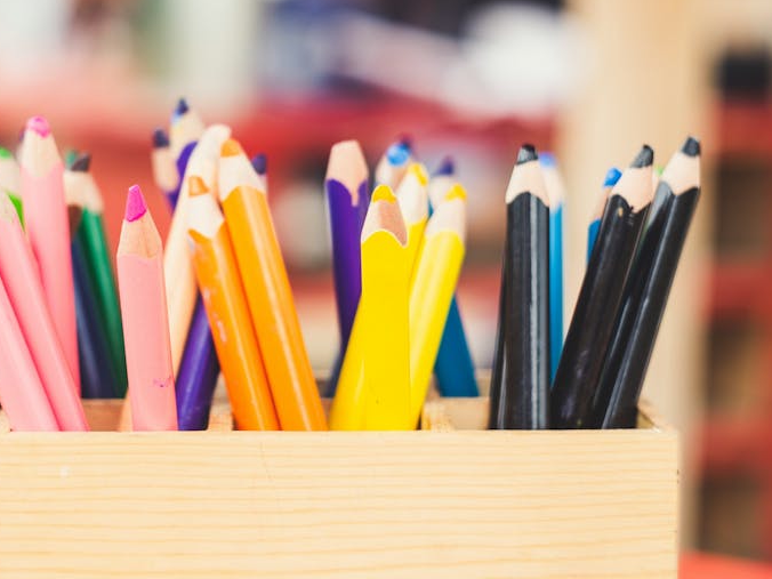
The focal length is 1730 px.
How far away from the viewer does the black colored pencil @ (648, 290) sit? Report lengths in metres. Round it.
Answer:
0.40 metres.
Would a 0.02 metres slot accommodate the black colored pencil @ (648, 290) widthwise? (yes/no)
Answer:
Yes.
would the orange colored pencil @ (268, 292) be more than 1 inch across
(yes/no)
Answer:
No.
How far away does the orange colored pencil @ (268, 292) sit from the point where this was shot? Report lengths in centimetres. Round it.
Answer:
40 centimetres.
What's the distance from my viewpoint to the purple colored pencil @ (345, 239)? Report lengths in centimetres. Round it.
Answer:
43 centimetres.
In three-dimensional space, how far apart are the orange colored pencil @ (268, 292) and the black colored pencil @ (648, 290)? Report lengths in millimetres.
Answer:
87 millimetres.
